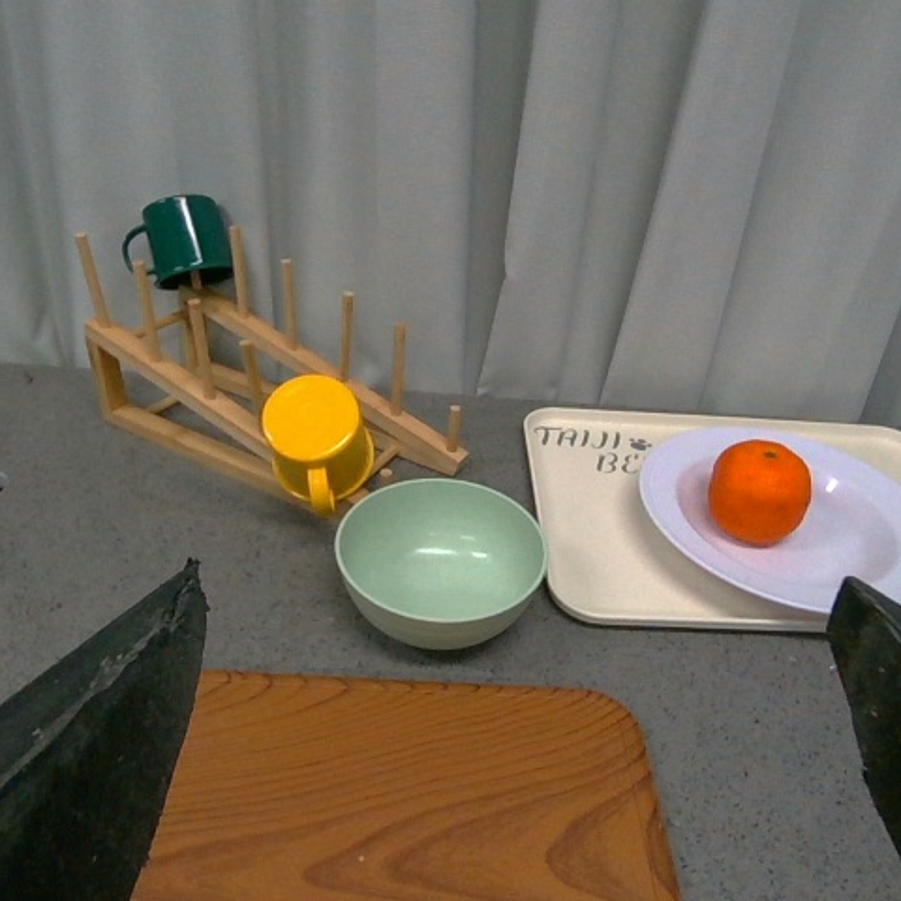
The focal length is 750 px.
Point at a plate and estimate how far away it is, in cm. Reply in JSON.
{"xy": [864, 545], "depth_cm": 59.3}
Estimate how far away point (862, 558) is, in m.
0.580
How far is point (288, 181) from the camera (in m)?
0.666
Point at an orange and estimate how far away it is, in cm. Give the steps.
Position in the image: (761, 490)
Endpoints: (742, 543), (775, 443)
Apparent size = √((775 - 742)² + (543 - 443)²) = 105 px
Physical size ≈ 7.9 cm
Distance = focal length · physical size / apparent size = 750 · 7.9 / 105 = 56.4 cm
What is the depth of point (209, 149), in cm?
65.6
